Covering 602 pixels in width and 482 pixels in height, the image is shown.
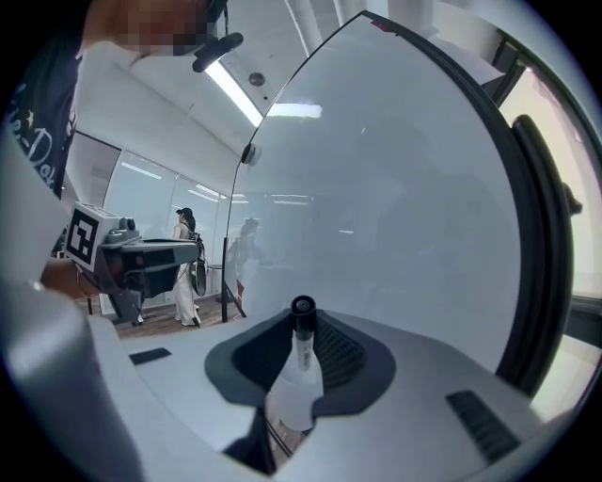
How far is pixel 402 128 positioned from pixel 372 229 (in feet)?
0.349

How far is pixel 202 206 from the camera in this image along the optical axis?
2657 millimetres

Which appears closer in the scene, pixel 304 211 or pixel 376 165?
pixel 376 165

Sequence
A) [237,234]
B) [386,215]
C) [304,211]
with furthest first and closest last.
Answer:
1. [237,234]
2. [304,211]
3. [386,215]

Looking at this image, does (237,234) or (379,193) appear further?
(237,234)

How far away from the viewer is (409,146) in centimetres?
9.6

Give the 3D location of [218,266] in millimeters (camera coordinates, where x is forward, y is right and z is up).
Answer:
(2908, -1901, -593)

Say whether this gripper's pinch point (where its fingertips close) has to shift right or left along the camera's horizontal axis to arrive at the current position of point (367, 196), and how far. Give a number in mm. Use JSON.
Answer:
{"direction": "right", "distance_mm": 72}

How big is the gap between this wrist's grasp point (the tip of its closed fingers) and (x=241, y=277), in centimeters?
49.2

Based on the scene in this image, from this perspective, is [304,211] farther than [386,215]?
Yes

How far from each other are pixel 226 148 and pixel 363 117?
3.912m

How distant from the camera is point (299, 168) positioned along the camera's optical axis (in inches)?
9.63

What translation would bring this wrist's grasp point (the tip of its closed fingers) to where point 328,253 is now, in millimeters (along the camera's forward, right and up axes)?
(65, 39, 37)

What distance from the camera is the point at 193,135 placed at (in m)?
2.017

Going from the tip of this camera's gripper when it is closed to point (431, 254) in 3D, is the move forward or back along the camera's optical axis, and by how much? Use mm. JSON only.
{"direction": "back", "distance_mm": 22}

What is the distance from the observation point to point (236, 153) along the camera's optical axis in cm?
316.0

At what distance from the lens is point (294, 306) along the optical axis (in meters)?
0.099

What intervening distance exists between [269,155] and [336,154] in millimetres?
312

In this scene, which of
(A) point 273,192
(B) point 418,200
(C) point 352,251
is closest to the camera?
(B) point 418,200

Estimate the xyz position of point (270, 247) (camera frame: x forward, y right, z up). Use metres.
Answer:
(0.316, -0.073, -0.015)

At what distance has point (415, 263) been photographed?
0.094 metres

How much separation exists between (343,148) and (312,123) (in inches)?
4.90

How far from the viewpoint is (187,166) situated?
2133mm

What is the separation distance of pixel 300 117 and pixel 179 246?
350 millimetres

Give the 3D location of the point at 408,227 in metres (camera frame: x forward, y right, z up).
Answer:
(0.099, 0.086, 0.011)

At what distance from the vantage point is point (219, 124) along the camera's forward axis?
215.7 cm

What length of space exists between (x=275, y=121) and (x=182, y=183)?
2.913 m
